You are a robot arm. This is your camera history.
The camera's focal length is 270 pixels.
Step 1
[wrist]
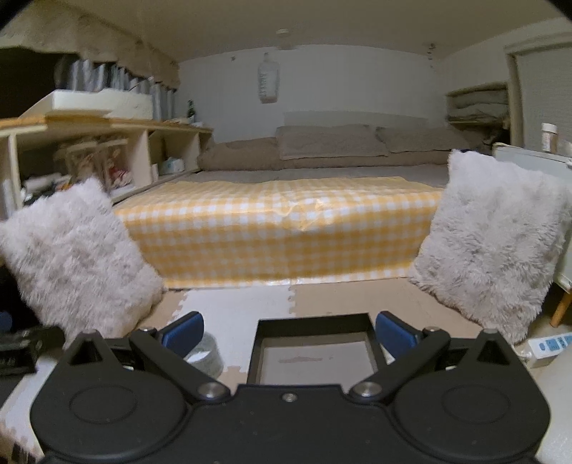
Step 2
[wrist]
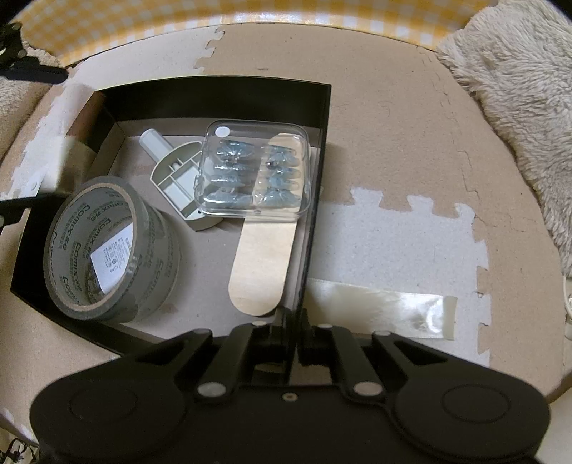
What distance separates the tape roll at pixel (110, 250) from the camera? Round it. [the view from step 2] 0.16 m
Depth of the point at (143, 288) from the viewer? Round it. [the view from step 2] 0.14 m
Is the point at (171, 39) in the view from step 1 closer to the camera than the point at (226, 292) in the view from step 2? no
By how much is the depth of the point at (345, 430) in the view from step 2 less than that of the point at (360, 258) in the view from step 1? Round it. 0.64 m
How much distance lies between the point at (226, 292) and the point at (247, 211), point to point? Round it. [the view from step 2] 0.06 m
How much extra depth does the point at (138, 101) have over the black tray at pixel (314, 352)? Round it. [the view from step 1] 0.38 m
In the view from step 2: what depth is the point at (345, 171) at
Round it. 0.21 m
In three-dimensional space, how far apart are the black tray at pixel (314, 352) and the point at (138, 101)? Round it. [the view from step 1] 1.11 m
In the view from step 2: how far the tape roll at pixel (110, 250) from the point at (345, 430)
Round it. 0.18 m
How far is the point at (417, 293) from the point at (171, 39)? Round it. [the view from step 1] 2.00 m
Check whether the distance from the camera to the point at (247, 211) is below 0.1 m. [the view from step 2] no
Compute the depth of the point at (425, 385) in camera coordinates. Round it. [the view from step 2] 0.05 m
